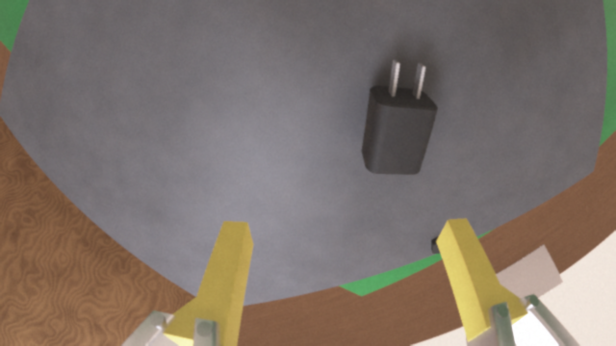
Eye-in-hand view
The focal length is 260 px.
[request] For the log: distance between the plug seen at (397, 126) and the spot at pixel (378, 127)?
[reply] Approx. 9 millimetres
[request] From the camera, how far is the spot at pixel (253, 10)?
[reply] Approx. 105 millimetres
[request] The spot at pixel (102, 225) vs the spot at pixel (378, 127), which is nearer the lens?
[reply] The spot at pixel (378, 127)
